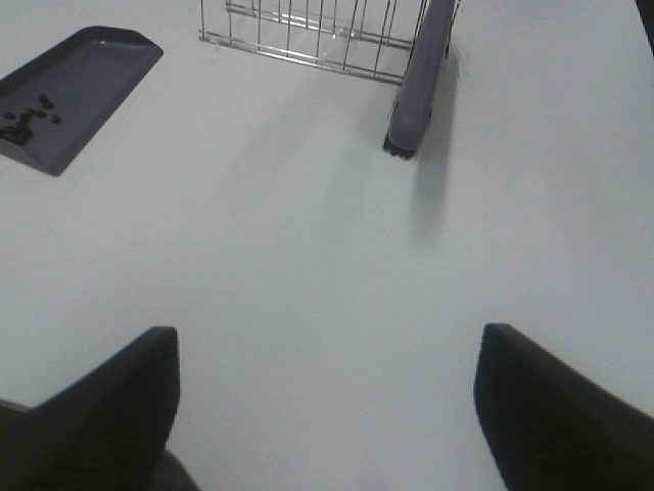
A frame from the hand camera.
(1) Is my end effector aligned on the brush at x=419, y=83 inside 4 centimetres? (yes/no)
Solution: No.
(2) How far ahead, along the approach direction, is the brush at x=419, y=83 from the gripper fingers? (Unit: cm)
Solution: About 34.2 centimetres.
